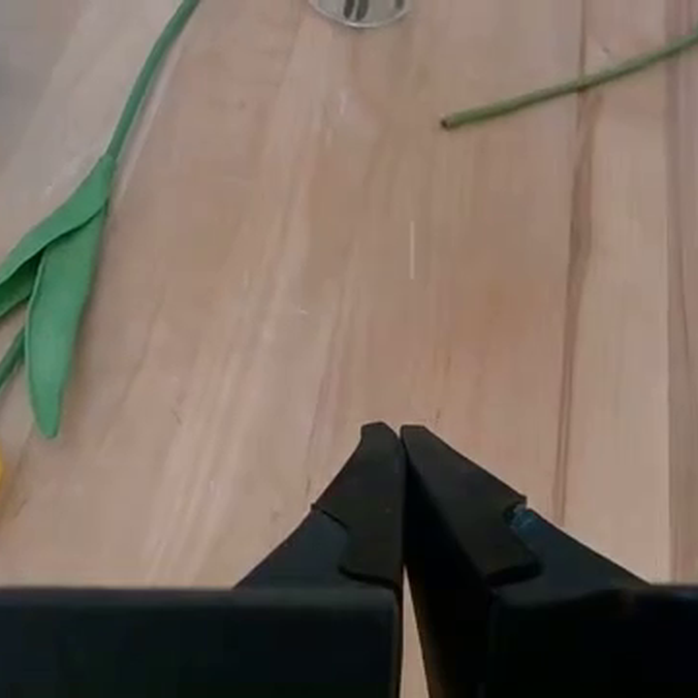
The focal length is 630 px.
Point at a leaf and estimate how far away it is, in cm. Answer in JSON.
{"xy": [70, 258], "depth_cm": 23.0}
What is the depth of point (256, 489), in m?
0.220
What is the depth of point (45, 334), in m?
0.216
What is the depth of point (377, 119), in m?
0.285
